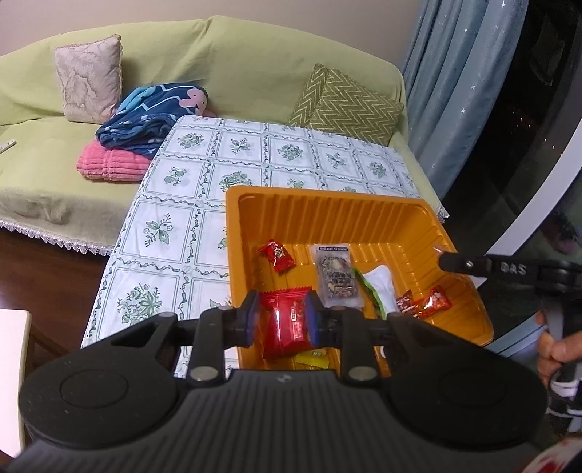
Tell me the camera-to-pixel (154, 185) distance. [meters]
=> Around 0.338 m.
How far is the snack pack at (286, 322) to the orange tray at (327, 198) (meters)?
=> Around 0.146 m.
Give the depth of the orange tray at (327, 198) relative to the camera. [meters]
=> Around 0.301 m.
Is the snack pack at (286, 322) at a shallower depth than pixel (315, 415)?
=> No.
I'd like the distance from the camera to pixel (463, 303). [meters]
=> Around 0.261 m.
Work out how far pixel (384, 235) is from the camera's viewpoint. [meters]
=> Around 0.354 m.
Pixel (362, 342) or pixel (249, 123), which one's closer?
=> Pixel (362, 342).
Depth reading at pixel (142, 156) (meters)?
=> Around 0.769 m.
